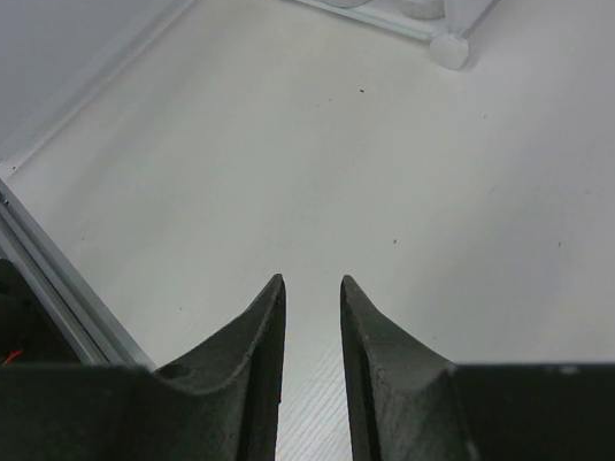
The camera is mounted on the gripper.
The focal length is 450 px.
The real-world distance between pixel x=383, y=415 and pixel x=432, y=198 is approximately 31.9 cm.
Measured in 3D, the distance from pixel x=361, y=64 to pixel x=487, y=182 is 19.2 cm.
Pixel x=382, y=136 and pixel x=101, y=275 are 31.4 cm apart.
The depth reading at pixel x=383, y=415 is 6.5 cm.
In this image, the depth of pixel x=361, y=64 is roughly 46.1 cm.
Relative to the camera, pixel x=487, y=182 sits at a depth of 35.5 cm.
